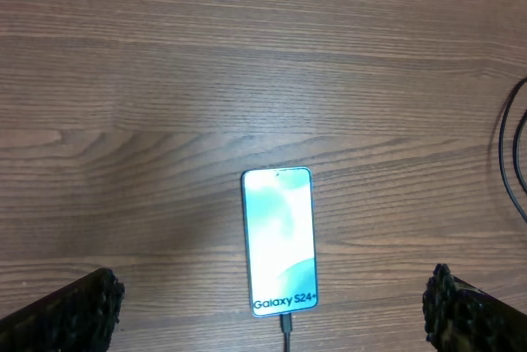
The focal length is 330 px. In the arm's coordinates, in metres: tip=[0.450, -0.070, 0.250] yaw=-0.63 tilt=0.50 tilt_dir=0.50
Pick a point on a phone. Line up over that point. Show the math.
Phone: pixel (277, 188)
Spot straight below the gripper: (220, 201)
Offset right in the picture ≈ 0.060 m
Offset up in the picture ≈ 0.014 m
Picture right, in the arm's axes = (cos(yaw), sin(yaw)) = (cos(-0.63), sin(-0.63)) = (0.808, -0.589)
Picture up, in the arm's axes = (-sin(yaw), cos(yaw)) = (0.589, 0.808)
Move = offset right × picture right + offset up × picture up = 0.060 × (0.808, -0.589) + 0.014 × (0.589, 0.808) = (0.057, -0.024) m
Target = tip + move = (0.450, -0.070) + (0.057, -0.024) = (0.507, -0.094) m
Distance to move = √(0.057² + (-0.024)²) = 0.062 m
Lined up to begin with (within 0.02 m)? 0.062 ≥ 0.02, so no
